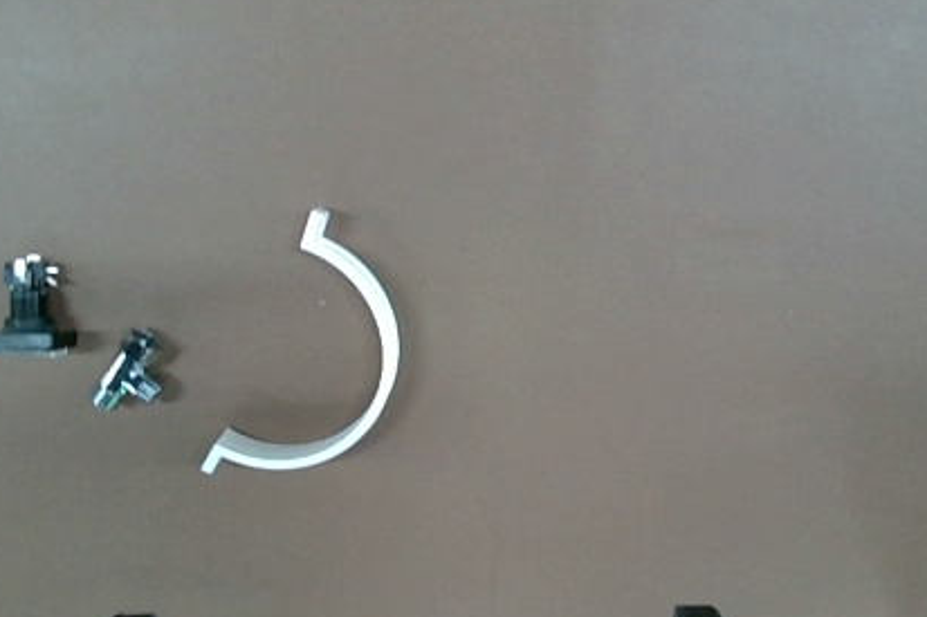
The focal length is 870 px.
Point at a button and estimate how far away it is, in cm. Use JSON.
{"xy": [129, 369], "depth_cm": 58.0}
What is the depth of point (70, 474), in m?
0.610
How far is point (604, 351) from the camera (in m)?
0.576
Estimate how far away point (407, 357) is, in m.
0.583
